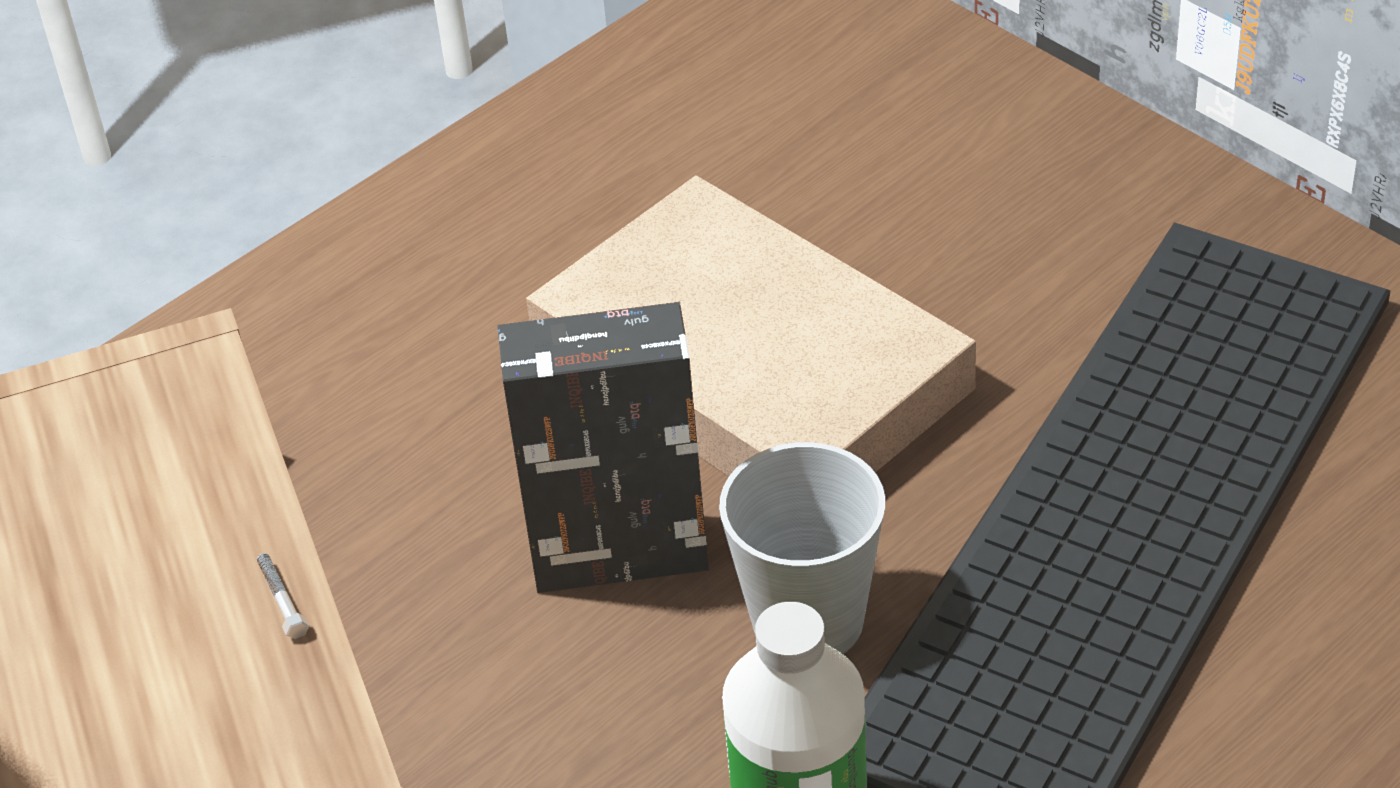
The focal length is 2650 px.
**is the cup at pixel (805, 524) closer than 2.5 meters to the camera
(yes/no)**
yes

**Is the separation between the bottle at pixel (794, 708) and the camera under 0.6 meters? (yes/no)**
no

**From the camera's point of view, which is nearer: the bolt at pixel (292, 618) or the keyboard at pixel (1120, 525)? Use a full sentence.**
Between the keyboard at pixel (1120, 525) and the bolt at pixel (292, 618), the nearer to the camera turns out to be the bolt.

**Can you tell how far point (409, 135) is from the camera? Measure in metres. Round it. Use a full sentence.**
From the look of it, point (409, 135) is 2.7 meters from the camera.

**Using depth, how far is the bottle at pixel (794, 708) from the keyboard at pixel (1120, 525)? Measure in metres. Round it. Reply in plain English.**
Straight-line distance, the bottle at pixel (794, 708) to the keyboard at pixel (1120, 525): 0.3 meters.

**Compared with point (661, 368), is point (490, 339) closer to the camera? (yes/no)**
no

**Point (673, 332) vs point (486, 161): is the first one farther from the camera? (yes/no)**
no

